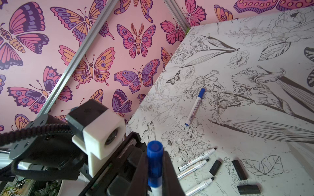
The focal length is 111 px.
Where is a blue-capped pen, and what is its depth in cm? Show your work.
Pixel: (195, 105)
Edges: (186, 127), (204, 88)
Span in the image = √((204 - 186)² + (127 - 88)²) = 43 px
Real span ≈ 14.3 cm
Distance from the camera = focal length × real span / span in the image = 111 × 14.3 / 43 = 36.9 cm
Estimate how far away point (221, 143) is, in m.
0.29
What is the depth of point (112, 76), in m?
0.63
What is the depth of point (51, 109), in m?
0.56
